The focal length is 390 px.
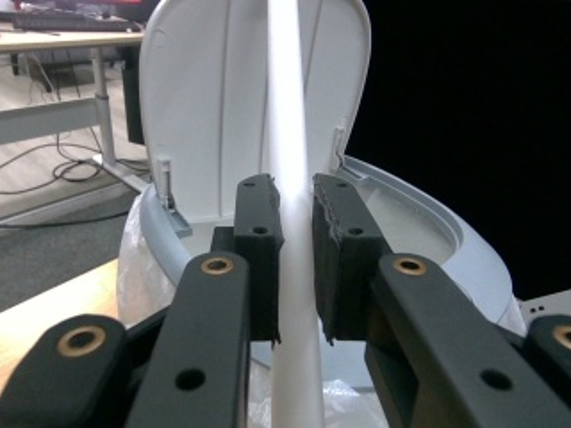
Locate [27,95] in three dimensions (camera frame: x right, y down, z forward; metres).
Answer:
(-1.870, -0.862, 2.704)

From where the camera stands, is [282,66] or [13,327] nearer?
[282,66]

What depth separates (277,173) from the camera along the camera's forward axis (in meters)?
0.121

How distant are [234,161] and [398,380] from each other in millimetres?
203

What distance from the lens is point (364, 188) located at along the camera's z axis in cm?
30.5

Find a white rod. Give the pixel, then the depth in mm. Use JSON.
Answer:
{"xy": [288, 134], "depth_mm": 126}

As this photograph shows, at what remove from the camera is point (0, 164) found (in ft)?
6.241

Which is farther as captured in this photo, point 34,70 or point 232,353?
point 34,70

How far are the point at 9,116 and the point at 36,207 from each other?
0.393m

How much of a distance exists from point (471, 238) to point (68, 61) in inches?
128.04

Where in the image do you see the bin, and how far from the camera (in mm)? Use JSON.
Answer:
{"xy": [427, 222], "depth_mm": 272}

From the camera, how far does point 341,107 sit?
0.294m

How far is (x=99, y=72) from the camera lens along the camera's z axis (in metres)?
1.766

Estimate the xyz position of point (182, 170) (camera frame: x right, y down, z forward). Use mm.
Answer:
(-62, -27, 232)

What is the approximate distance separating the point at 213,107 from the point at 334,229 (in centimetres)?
16.2

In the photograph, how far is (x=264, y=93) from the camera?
0.245m

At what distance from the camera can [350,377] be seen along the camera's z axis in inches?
5.77

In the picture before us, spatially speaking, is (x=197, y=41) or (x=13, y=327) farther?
(x=13, y=327)

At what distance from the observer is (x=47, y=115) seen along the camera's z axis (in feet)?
5.470
